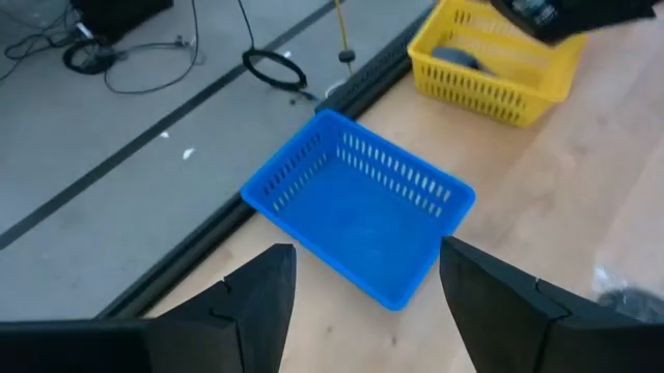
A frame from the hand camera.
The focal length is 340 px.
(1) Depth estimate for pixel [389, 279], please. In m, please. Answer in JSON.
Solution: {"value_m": 0.28}
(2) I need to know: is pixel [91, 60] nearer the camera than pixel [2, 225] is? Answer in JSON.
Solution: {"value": false}
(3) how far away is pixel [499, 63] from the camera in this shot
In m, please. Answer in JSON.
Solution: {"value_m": 0.39}
